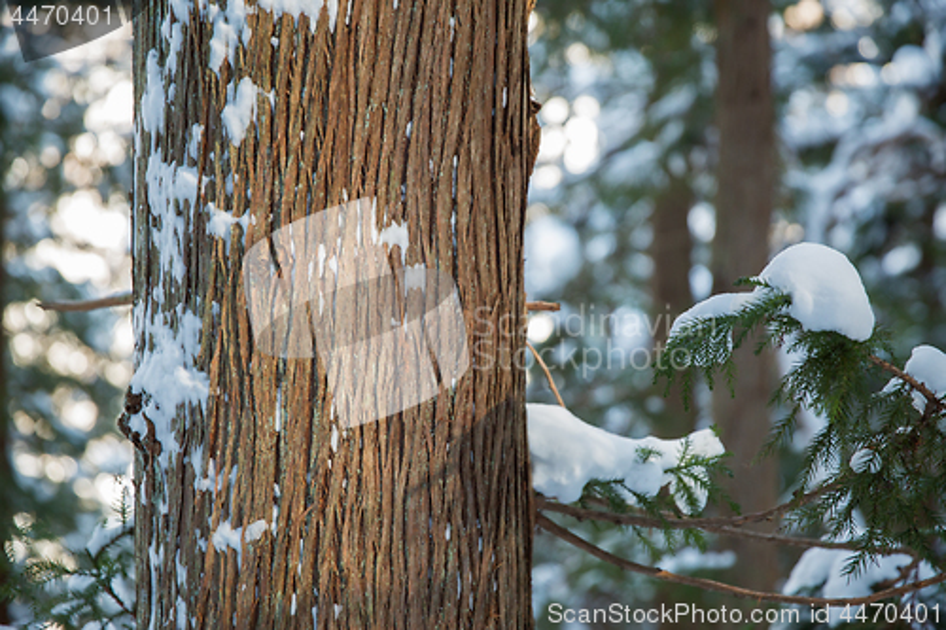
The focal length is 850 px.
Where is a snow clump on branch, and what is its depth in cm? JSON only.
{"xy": [806, 292], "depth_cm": 76.2}
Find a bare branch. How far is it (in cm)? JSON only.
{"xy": [89, 303], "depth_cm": 98.2}
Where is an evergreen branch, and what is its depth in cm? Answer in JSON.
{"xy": [702, 526], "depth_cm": 92.7}
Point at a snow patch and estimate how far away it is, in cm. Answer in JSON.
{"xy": [602, 455], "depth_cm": 93.3}
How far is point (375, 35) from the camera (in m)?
0.743
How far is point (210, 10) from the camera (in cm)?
74.0
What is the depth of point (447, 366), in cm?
76.7
